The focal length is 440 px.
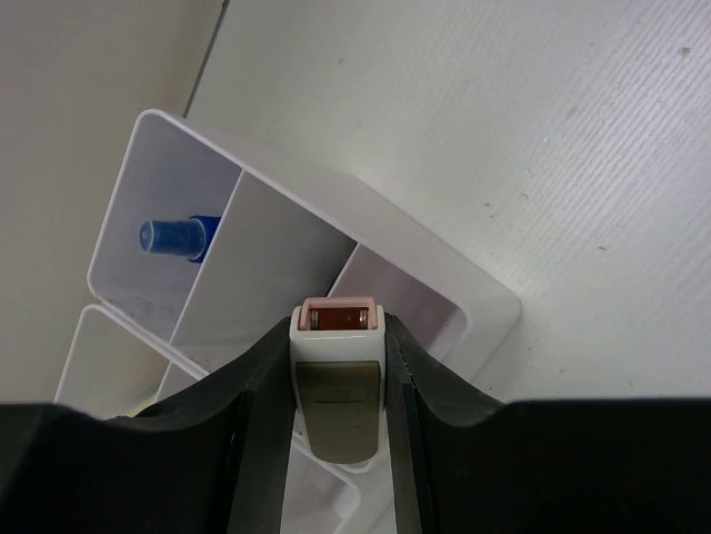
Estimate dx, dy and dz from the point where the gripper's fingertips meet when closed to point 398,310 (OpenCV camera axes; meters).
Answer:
(0.026, 0.002, 0.075)

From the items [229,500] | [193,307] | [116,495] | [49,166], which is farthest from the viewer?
[49,166]

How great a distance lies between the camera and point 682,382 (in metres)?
0.18

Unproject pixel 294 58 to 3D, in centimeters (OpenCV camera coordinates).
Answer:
(-4.5, -15.3, 31.5)

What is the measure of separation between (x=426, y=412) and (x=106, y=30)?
0.40m

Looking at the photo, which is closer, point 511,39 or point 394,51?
point 511,39

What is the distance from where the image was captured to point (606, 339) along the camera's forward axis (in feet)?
0.65

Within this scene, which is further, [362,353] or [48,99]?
[48,99]

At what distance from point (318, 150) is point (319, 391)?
0.21m

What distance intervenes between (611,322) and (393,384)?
0.499 feet

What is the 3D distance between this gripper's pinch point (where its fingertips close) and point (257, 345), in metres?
0.04

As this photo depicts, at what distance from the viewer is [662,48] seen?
0.18 meters

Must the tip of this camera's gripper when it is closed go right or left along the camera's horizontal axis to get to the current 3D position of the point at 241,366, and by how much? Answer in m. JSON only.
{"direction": "left", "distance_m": 0.021}

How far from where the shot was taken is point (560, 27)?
209 millimetres

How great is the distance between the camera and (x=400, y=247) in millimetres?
182

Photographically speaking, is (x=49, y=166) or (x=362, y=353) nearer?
(x=362, y=353)

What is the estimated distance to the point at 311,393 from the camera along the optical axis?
126 mm

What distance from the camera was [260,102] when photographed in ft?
1.10

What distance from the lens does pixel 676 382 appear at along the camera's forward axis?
7.13 inches

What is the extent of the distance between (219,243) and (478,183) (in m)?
0.14

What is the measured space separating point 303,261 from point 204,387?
0.15 meters

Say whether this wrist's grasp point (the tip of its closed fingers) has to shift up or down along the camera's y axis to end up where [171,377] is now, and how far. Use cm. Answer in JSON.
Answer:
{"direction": "down", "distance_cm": 3.2}

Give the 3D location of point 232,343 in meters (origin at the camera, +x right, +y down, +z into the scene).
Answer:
(-0.064, 0.038, 0.226)

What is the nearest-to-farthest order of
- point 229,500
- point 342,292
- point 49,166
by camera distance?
1. point 229,500
2. point 342,292
3. point 49,166

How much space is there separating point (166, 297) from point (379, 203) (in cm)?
12.4

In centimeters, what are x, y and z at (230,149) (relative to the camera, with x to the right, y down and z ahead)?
(-5.2, -4.9, 17.8)

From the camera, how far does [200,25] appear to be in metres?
0.39
